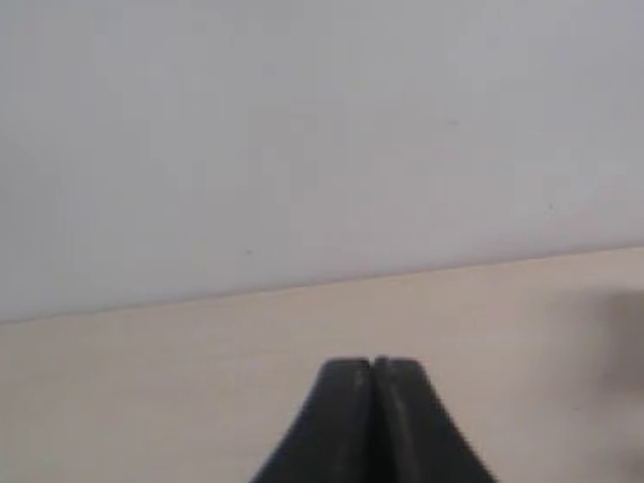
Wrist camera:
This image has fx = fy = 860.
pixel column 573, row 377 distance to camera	0.557 m
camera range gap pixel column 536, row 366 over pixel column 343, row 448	0.482 m
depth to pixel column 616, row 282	0.667 m
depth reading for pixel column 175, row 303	0.731 m
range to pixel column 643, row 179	0.701 m
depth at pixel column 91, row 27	0.631 m
